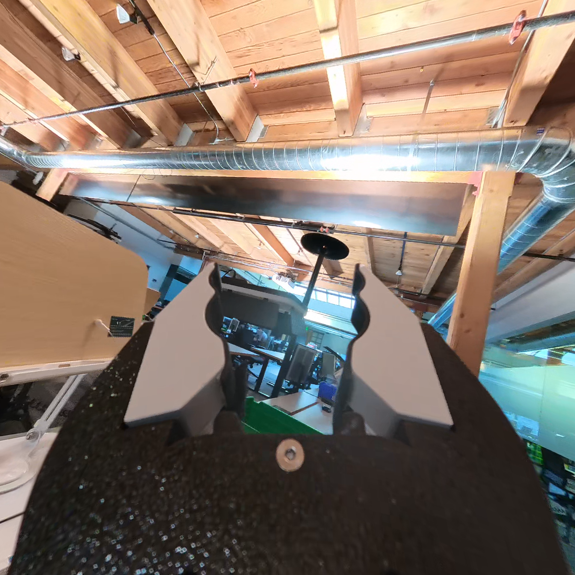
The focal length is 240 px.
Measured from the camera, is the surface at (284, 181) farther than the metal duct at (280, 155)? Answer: Yes.
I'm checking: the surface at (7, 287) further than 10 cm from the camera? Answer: Yes.
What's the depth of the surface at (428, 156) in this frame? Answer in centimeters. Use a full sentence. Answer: Measured from the camera, the surface at (428, 156) is 175.5 cm away.
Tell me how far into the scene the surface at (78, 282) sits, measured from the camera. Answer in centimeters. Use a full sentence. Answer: The distance from the camera to the surface at (78, 282) is 38.8 cm.
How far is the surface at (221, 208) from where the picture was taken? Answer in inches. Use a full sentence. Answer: The z-distance from the camera to the surface at (221, 208) is 126.4 in.
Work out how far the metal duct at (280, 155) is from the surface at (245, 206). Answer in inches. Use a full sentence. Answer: distance from the metal duct at (280, 155) to the surface at (245, 206) is roughly 35.6 in
